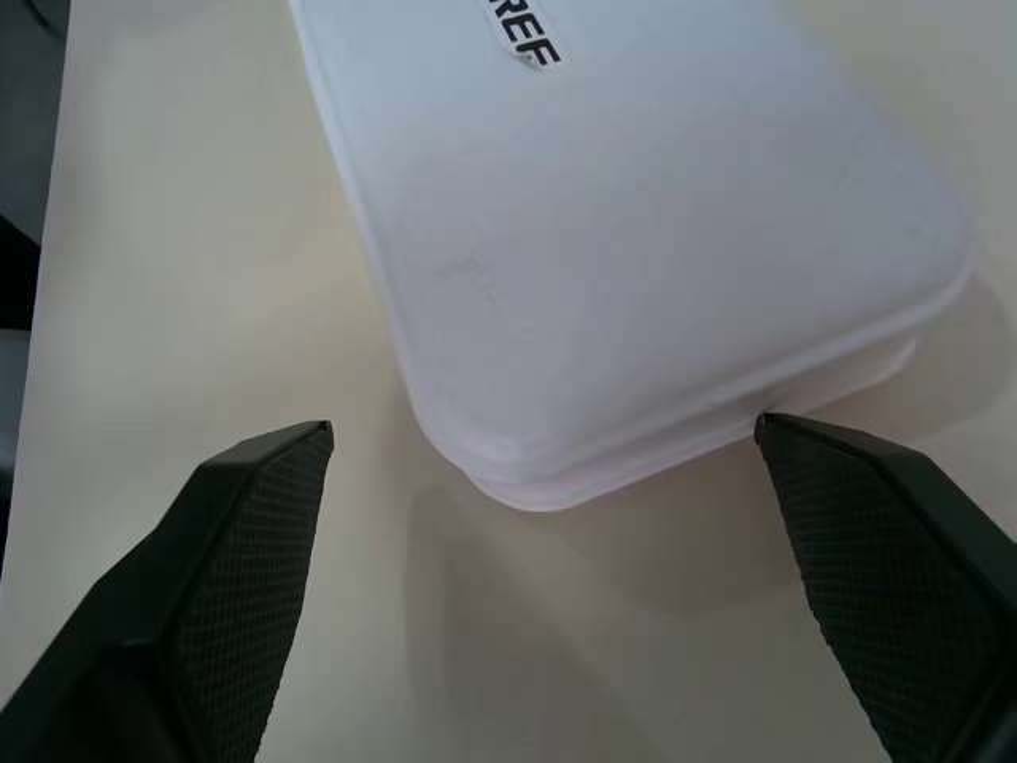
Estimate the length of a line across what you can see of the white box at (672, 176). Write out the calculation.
True size ≈ 8.6 cm
Edge pixels: (374, 271), (880, 111)
Apparent size = √((880 - 374)² + (271 - 111)²) = 531 px
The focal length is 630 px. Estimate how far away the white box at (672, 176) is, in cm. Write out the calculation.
Depth = focal length × true size / apparent size = 630 × 8.6 / 531 = 10.2 cm
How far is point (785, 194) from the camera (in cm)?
9.5
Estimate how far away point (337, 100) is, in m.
0.122
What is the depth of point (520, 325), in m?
0.091
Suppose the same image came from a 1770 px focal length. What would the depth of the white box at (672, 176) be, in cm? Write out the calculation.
Depth = focal length × true size / apparent size = 1770 × 8.6 / 531 = 28.7 cm
